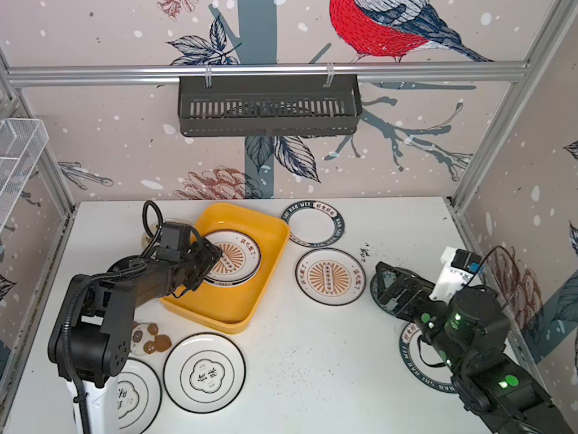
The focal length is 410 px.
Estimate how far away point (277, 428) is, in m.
0.82
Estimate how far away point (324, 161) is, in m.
1.18
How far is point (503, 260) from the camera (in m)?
1.07
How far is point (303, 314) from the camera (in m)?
1.00
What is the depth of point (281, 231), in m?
1.09
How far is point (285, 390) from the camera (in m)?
0.87
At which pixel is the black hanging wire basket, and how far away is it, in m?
(272, 105), 1.064 m
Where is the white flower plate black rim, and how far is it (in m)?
(204, 372), 0.893 m
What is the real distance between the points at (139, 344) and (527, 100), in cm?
106.7
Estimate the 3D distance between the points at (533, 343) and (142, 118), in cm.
109.5
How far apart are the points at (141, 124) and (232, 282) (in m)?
0.47
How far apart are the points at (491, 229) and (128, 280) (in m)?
0.98
